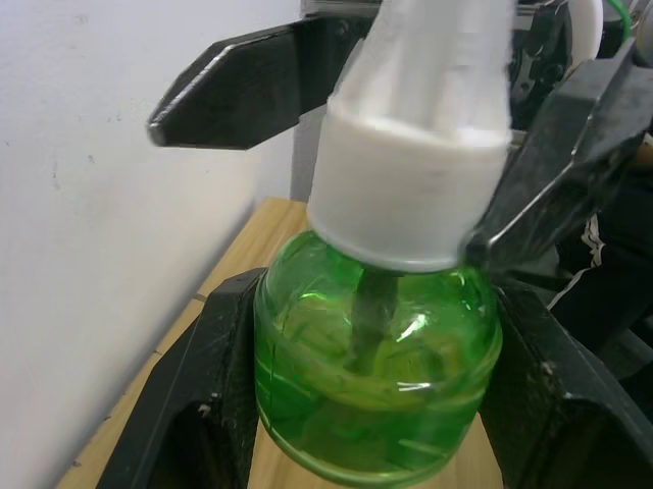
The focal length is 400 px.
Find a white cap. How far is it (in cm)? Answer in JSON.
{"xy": [415, 138], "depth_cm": 5.2}
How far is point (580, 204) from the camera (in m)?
0.07
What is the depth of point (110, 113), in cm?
26.9
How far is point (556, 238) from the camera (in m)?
0.07
